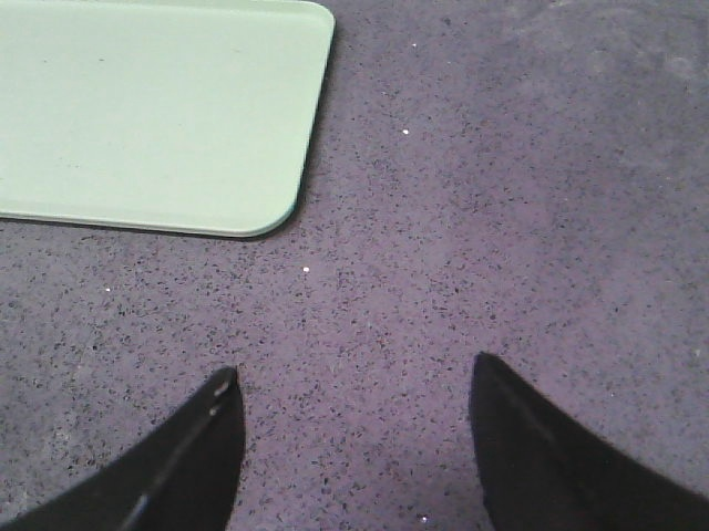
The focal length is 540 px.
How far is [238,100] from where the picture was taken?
0.438 metres

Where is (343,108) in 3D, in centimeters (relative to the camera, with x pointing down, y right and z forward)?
(-11.4, -0.6, 43.4)

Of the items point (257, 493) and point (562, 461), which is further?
point (257, 493)

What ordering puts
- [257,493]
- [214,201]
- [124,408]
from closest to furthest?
[257,493] < [124,408] < [214,201]

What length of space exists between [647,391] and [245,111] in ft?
1.096

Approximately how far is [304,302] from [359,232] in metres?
0.063

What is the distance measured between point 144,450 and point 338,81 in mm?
411

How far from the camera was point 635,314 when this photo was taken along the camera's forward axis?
1.066 ft

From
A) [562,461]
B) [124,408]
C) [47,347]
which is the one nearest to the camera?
[562,461]

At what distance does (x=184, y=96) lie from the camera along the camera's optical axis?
44.0cm

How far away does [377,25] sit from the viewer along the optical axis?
1.635ft

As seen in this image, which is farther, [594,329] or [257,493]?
[594,329]

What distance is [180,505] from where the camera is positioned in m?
0.075

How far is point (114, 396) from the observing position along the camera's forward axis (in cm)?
30.0

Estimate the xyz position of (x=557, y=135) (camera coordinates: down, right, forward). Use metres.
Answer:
(-0.088, 0.155, 0.413)

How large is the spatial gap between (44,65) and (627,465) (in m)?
0.518

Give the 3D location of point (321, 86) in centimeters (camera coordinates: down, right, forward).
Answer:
(-13.4, -2.4, 44.2)

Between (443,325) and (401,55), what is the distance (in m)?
0.261

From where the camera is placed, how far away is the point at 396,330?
12.63 inches

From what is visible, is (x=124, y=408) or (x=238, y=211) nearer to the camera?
(x=124, y=408)

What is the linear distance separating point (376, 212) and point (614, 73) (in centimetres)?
24.7

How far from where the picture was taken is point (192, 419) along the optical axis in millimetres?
89

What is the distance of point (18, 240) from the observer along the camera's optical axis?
0.362m
